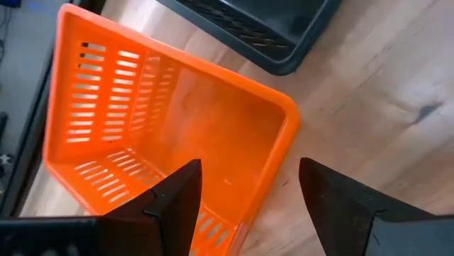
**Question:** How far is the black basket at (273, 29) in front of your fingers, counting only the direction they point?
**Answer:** 5.3 cm

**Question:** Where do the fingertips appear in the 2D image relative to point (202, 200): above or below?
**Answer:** above

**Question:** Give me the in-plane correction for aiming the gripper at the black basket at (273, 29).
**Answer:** right: 1.5 cm / up: 6.3 cm

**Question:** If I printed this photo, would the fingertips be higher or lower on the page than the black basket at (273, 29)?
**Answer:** lower

